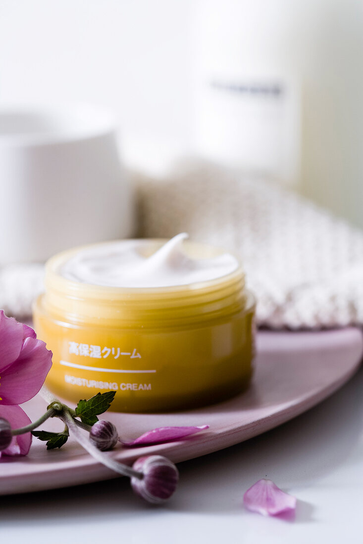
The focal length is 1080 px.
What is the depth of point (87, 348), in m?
0.319
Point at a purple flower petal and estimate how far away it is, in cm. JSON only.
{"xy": [164, 434], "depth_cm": 29.1}
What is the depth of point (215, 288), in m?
0.323
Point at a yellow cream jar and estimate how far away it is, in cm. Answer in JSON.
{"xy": [148, 330], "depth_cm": 31.4}
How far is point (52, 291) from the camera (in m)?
0.333
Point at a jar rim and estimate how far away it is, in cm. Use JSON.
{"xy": [138, 290], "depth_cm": 31.6}
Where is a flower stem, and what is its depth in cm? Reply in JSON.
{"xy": [96, 451], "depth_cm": 27.5}
